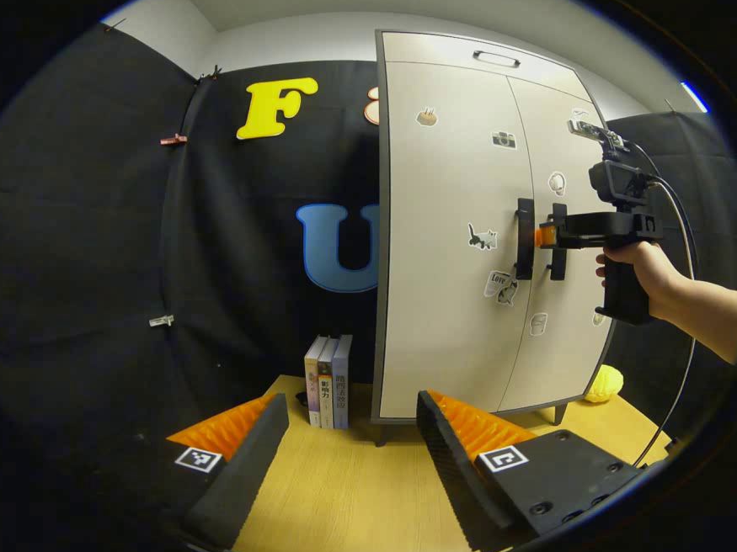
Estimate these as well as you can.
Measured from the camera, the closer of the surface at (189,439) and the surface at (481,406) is the surface at (189,439).
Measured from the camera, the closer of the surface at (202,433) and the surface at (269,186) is the surface at (202,433).
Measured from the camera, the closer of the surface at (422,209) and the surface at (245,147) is the surface at (422,209).
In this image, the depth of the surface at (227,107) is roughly 71 centimeters.
